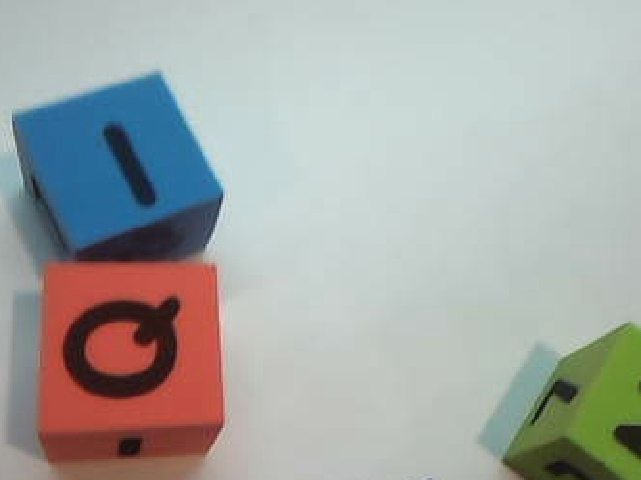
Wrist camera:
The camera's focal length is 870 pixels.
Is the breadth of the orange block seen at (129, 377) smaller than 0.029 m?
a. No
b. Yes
a. No
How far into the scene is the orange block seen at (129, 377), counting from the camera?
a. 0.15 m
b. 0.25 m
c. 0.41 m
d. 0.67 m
b. 0.25 m
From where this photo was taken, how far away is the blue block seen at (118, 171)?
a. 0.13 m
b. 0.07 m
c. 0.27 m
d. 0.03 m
c. 0.27 m
